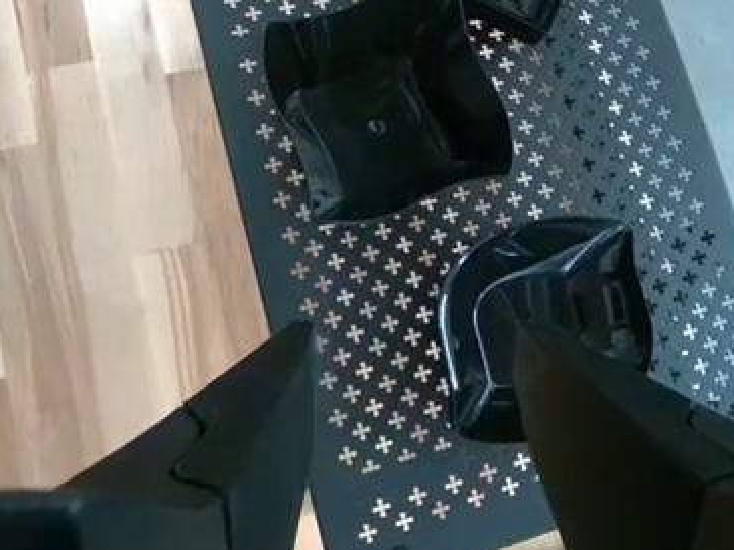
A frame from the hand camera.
the glossy black wavy-rimmed mini plate @ (x=394, y=113) breadth: 8.3cm
the glossy black wavy-rimmed mini plate @ (x=394, y=113) depth (from camera): 29.6cm
